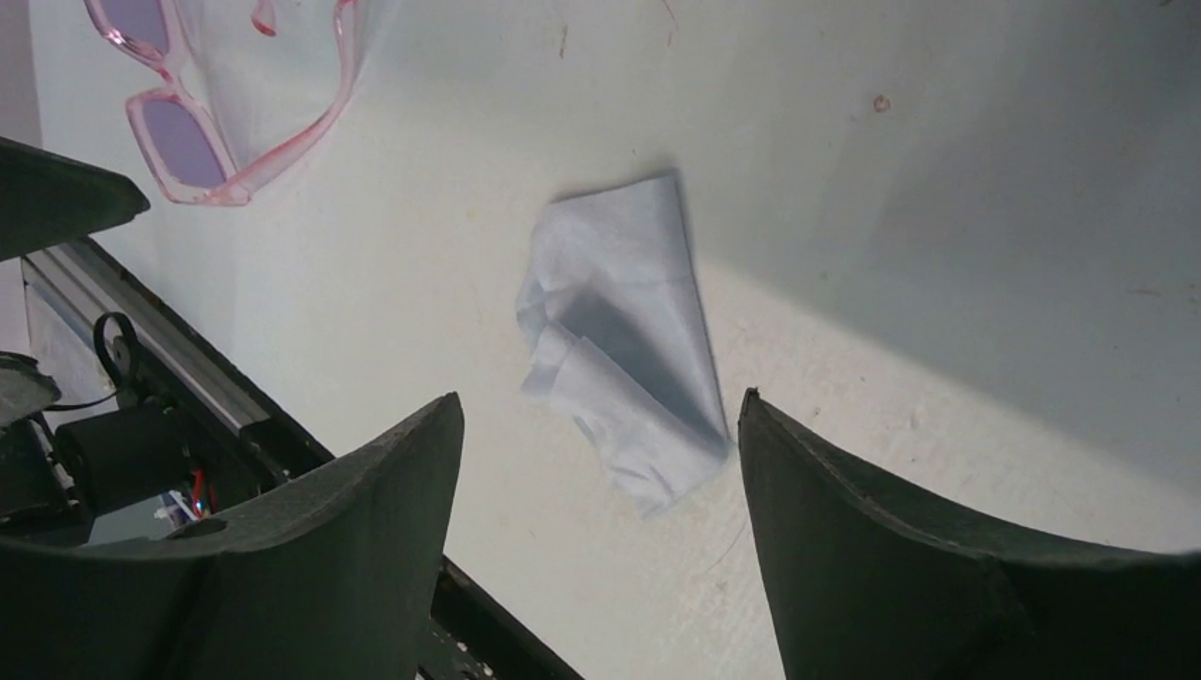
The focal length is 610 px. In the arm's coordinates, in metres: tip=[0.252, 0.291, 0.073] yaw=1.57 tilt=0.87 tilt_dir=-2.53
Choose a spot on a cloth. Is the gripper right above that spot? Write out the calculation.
Cloth: pixel (611, 319)
Going straight down, the gripper lands at: (707, 358)
Offset right in the picture ≈ -0.037 m
Offset up in the picture ≈ 0.009 m
Picture right, in the arm's axes = (cos(yaw), sin(yaw)) = (cos(1.57), sin(1.57)) = (0.001, 1.000)
Picture up, in the arm's axes = (-sin(yaw), cos(yaw)) = (-1.000, 0.001)
Move = offset right × picture right + offset up × picture up = -0.037 × (0.001, 1.000) + 0.009 × (-1.000, 0.001) = (-0.009, -0.037) m
Goal = tip + move = (0.252, 0.291) + (-0.009, -0.037) = (0.243, 0.254) m
Length of the move = √((-0.009)² + (-0.037)²) = 0.038 m
Lined up (within 0.02 m)? 0.038 ≥ 0.02, so no
